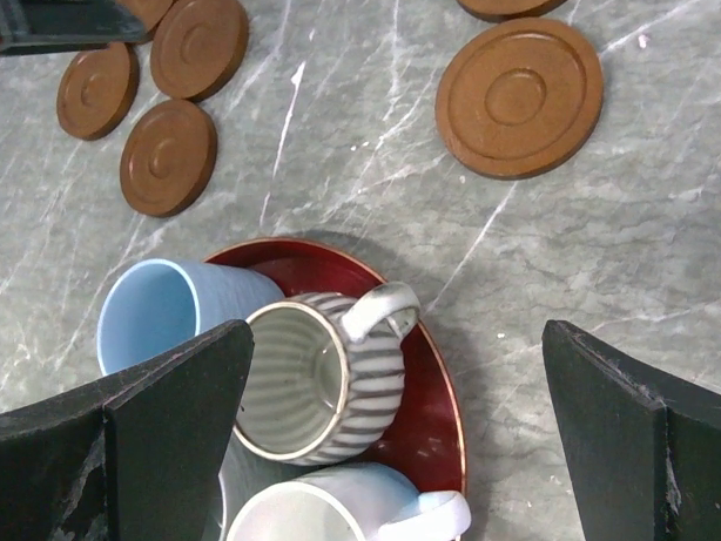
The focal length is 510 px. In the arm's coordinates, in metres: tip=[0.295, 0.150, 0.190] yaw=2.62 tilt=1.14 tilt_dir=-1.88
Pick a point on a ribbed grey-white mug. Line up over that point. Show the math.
Ribbed grey-white mug: at (321, 397)
Going straight down, the gripper lands at: (527, 358)
Offset right in the image ≈ -0.131 m
Offset up in the image ≈ -0.025 m
Image right, in the arm's axes = (cos(yaw), sin(yaw)) = (cos(2.62), sin(2.62)) = (-0.867, 0.498)
Image up, in the arm's axes = (-sin(yaw), cos(yaw)) = (-0.498, -0.867)
Move = offset right · image right + offset up · image up = -0.131 · (-0.867, 0.498) + (-0.025) · (-0.498, -0.867) = (0.126, -0.044) m
Goal = tip + move = (0.295, 0.150) + (0.126, -0.044) = (0.421, 0.106) m
Distance to move = √(0.126² + (-0.044)²) = 0.133 m
Lined up before moving (within 0.02 m)? 0.133 ≥ 0.02, so no
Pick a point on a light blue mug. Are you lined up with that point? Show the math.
Light blue mug: at (173, 298)
Going straight down, the gripper lands at: (527, 358)
Offset right in the image ≈ -0.226 m
Offset up in the image ≈ 0.041 m
Image right, in the arm's axes = (cos(yaw), sin(yaw)) = (cos(2.62), sin(2.62)) = (-0.867, 0.498)
Image up, in the arm's axes = (-sin(yaw), cos(yaw)) = (-0.498, -0.867)
Move = offset right · image right + offset up · image up = -0.226 · (-0.867, 0.498) + 0.041 · (-0.498, -0.867) = (0.176, -0.148) m
Goal = tip + move = (0.295, 0.150) + (0.176, -0.148) = (0.471, 0.002) m
Distance to move = √(0.176² + (-0.148)²) = 0.230 m
Lined up (within 0.02 m)? 0.230 ≥ 0.02, so no
